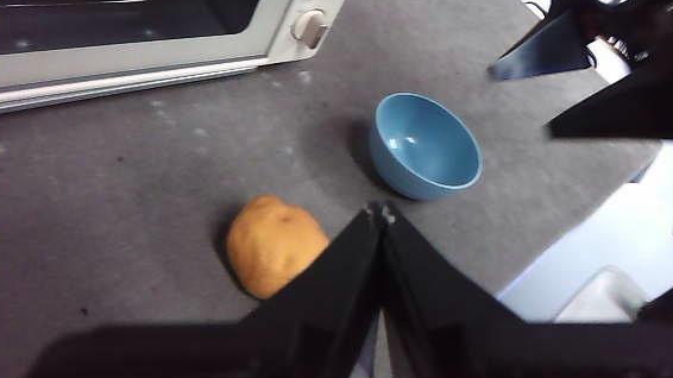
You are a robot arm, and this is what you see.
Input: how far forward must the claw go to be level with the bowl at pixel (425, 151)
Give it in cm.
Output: 41.3cm.
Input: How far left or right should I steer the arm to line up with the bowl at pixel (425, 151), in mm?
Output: Right 47mm.
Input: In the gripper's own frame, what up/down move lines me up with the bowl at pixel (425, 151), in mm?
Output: Down 169mm.
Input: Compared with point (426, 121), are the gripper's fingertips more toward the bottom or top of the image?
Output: Bottom.
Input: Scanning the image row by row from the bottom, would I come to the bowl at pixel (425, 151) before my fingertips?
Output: No.
